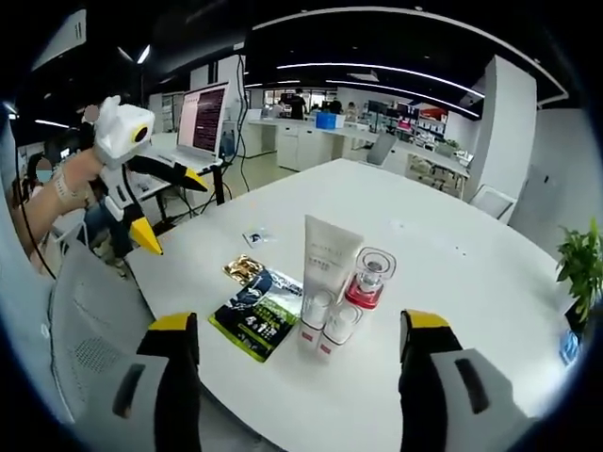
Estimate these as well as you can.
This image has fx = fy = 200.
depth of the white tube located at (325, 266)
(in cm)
19.4
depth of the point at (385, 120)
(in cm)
424.4
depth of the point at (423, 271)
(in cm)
37.8
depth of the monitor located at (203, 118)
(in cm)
50.1
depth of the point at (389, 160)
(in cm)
202.6
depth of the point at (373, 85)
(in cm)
445.3
